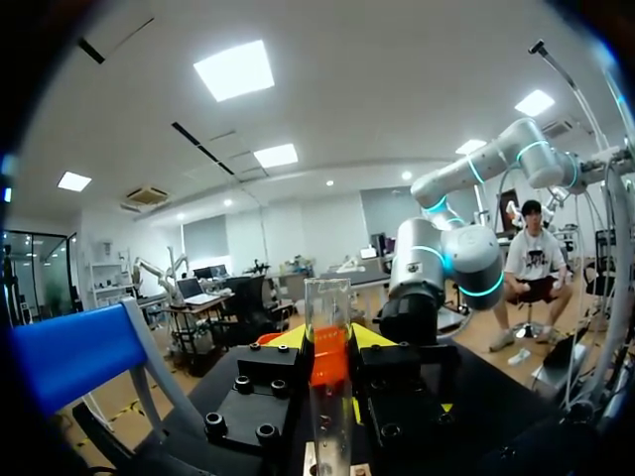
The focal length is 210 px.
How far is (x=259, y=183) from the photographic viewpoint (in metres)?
3.740

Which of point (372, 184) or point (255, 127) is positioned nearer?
point (255, 127)

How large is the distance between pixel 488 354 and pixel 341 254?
13.470 feet

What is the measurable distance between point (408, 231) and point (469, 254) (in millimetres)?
132

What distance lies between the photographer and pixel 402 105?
202.1 cm

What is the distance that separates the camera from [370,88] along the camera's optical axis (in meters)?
1.708

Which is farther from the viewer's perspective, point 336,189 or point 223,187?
point 336,189

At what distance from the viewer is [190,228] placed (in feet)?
16.293

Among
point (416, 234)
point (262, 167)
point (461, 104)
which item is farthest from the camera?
point (262, 167)

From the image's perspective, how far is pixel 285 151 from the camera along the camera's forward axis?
2841 millimetres

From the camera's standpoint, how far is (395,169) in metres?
4.014

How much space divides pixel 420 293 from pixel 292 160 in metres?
3.347

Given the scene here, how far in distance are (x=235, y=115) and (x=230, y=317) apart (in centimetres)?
254.2

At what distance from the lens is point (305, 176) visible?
12.520ft

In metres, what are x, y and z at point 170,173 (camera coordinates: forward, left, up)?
(2.438, 2.454, 1.174)

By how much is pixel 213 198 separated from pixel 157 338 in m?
2.961

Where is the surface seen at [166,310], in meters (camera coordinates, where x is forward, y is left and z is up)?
(1.458, 1.493, -0.575)

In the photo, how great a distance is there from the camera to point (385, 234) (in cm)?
525.6

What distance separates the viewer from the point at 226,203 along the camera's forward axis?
14.260 ft

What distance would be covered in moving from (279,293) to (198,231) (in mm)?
3088

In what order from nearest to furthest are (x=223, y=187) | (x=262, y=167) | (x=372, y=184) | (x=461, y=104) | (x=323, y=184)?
(x=461, y=104), (x=262, y=167), (x=223, y=187), (x=323, y=184), (x=372, y=184)

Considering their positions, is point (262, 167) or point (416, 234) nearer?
point (416, 234)

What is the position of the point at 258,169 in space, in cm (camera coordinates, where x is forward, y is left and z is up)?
(329.8, 119.6, 136.4)
